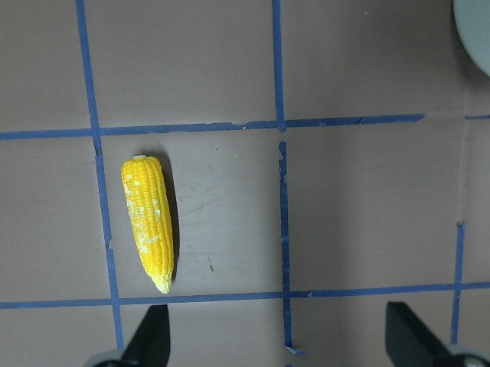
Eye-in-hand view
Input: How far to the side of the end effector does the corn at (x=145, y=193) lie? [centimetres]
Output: left by 13.6 cm
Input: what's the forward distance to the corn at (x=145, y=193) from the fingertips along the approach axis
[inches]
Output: 10.6 in
